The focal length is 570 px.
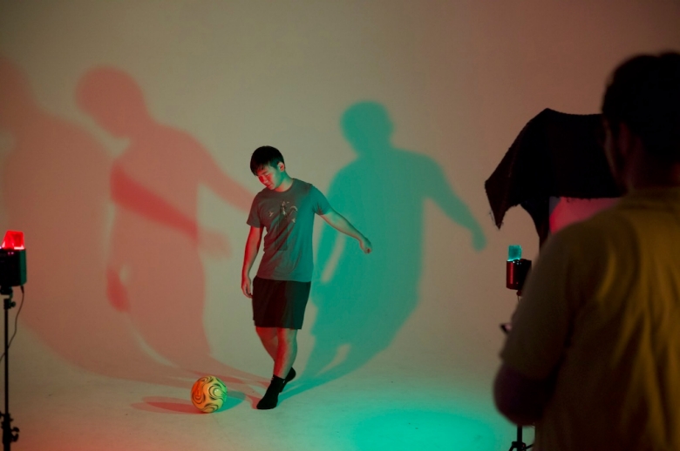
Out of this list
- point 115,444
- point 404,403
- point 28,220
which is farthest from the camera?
point 28,220

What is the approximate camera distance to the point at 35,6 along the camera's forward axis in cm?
491

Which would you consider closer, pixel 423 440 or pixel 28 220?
pixel 423 440

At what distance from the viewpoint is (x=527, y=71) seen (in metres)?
5.11

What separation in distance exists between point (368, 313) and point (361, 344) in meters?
0.32

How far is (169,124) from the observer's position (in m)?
4.98

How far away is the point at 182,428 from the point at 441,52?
3.77m

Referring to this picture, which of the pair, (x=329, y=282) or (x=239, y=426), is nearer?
(x=239, y=426)

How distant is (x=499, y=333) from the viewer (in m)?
5.10

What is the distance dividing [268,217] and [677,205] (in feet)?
9.56

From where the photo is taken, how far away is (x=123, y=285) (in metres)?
4.98

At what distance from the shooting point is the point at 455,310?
16.9 ft

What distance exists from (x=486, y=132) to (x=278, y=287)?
2618 millimetres

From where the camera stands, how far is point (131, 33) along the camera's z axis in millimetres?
4965

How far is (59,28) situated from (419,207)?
3503mm

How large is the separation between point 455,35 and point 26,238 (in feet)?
13.6

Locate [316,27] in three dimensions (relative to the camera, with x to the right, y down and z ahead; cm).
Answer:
(-20, -175, 504)

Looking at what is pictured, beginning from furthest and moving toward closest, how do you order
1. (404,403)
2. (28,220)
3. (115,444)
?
1. (28,220)
2. (404,403)
3. (115,444)

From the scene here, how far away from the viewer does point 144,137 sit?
4.97 metres

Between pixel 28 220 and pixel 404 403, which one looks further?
pixel 28 220

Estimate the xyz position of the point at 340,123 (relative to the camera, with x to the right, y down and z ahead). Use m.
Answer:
(0.00, -0.91, 5.07)

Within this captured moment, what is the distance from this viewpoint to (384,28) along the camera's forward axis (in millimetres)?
5082

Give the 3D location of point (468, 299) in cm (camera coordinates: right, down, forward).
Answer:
(117, 67, 518)
